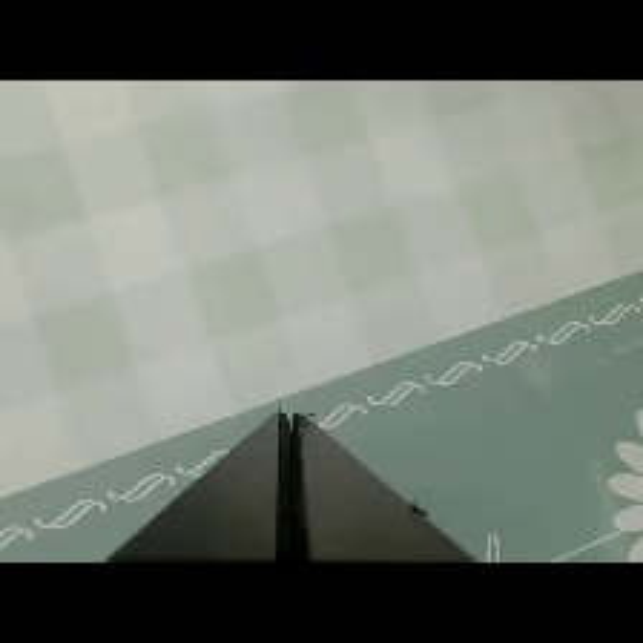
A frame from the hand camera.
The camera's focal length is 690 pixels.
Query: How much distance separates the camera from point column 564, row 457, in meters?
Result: 0.38 m
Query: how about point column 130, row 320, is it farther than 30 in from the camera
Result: Nope
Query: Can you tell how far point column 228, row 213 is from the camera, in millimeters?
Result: 354 mm
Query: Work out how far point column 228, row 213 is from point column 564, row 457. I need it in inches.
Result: 9 in
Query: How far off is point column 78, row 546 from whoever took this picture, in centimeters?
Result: 33 cm
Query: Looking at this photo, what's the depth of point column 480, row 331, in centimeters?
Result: 38 cm
